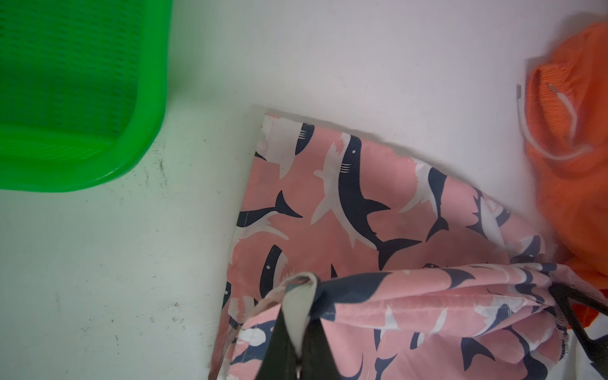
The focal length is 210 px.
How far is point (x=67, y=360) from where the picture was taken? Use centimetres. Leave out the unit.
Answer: 22
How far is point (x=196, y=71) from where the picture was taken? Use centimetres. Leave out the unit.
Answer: 23
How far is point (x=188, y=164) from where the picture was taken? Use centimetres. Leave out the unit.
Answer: 23
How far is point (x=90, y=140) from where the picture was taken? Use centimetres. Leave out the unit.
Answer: 20
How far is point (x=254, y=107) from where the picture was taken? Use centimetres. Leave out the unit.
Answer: 24
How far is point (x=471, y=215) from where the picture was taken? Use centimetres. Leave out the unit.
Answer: 29
